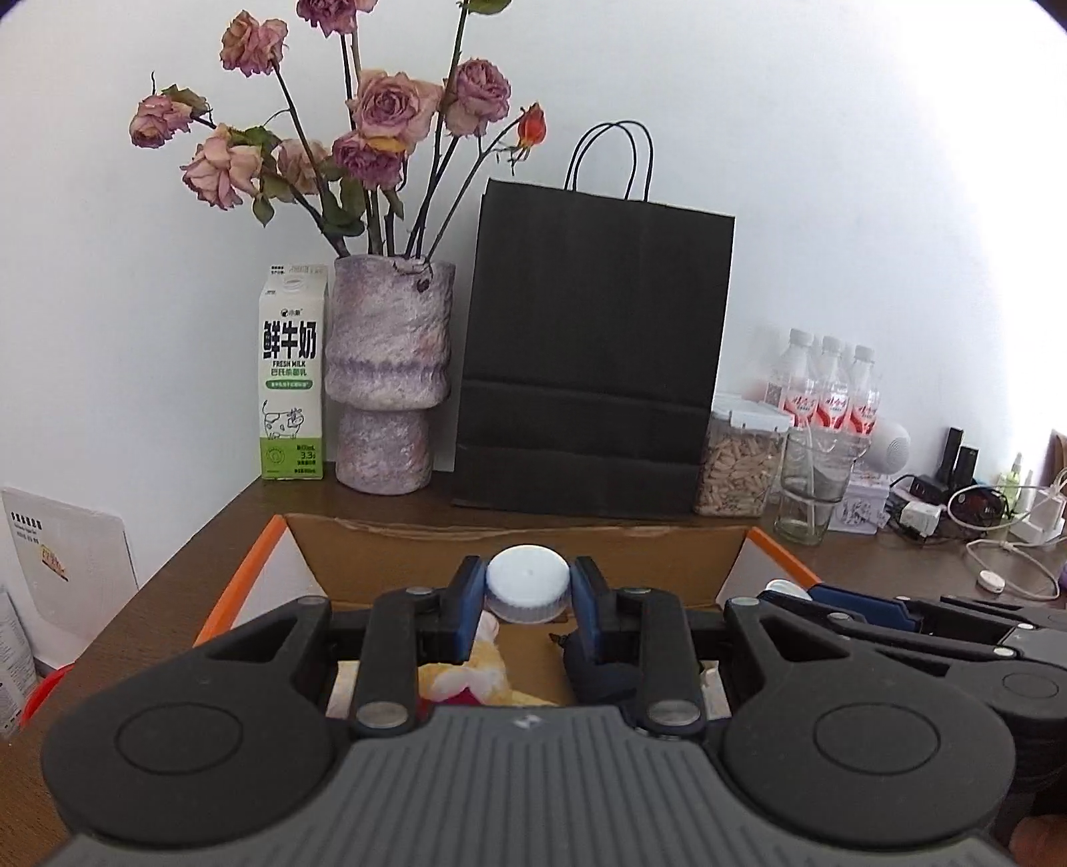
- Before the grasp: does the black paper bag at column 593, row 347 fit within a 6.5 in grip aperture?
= nope
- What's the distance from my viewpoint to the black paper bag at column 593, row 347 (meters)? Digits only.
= 0.474
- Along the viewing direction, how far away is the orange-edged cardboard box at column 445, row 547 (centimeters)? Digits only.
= 30.5
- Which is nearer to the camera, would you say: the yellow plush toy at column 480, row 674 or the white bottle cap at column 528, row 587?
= white bottle cap
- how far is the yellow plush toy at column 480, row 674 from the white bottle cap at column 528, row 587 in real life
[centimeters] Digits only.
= 6.7
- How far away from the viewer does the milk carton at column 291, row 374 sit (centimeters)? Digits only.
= 47.6
